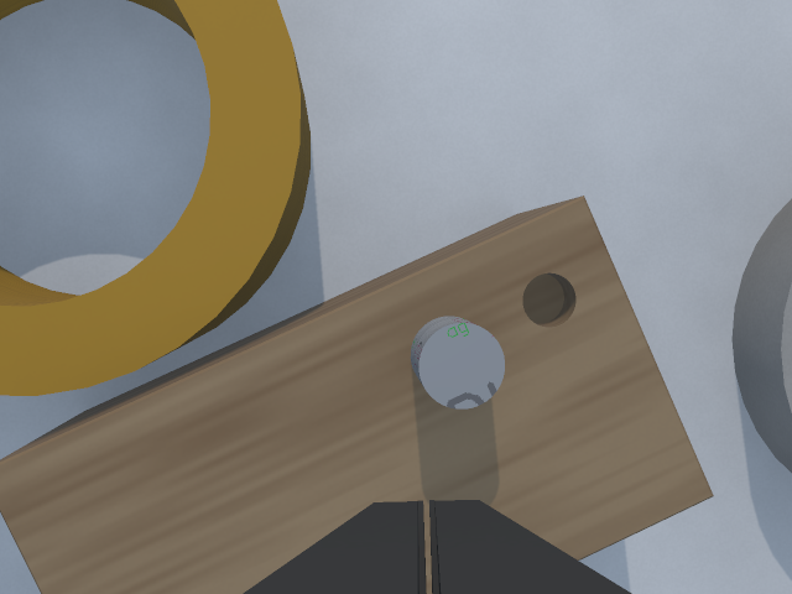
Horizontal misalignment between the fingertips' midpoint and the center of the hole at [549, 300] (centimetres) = 4
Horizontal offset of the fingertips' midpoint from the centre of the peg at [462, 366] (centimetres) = 2
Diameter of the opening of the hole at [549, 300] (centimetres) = 1
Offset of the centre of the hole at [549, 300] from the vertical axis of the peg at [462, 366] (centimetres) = 2
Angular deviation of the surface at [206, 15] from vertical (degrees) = 90
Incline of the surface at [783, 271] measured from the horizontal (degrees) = 90
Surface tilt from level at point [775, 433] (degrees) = 90
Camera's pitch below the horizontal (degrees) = 85
